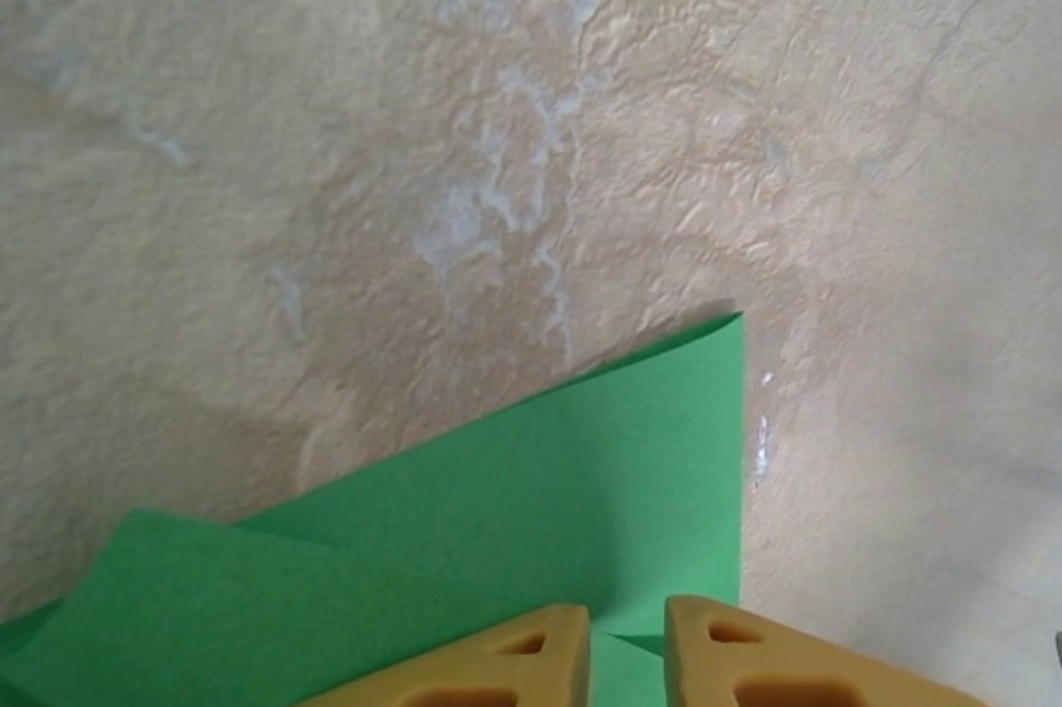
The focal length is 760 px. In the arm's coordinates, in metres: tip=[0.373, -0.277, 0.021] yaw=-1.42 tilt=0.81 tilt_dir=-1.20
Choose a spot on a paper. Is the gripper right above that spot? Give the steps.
Paper: pixel (486, 494)
Spot straight below the gripper: (603, 620)
Error right in the picture ~ -0.017 m
Error up in the picture ~ 0.024 m
Picture right, in the arm's axes = (cos(yaw), sin(yaw)) = (cos(-1.42), sin(-1.42)) = (0.150, -0.989)
Picture up, in the arm's axes = (-sin(yaw), cos(yaw)) = (0.989, 0.150)
Move = error right * picture right + error up * picture up = -0.017 * (0.150, -0.989) + 0.024 * (0.989, 0.150) = (0.021, 0.020) m
New position = tip + move = (0.373, -0.277) + (0.021, 0.020) = (0.394, -0.257) m
Length of the move = sqrt(0.021**2 + 0.020**2) = 0.029 m
Lined up (within 0.02 m)? 0.029 >= 0.02, so no
